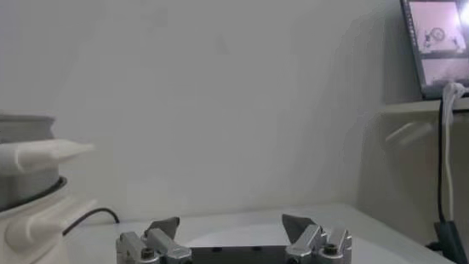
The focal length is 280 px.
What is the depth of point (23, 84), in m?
0.570
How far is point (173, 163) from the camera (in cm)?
63.9
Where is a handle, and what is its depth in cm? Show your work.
Position in the image: (28, 157)
Edge pixels: (41, 140), (43, 169)
Span in the image = √((43 − 41)² + (169 − 140)²) = 29 px
Physical span ≈ 2.6 cm
Depth = focal length × physical span / span in the image = 280 × 2.6 / 29 = 25.1 cm
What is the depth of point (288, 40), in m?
0.643
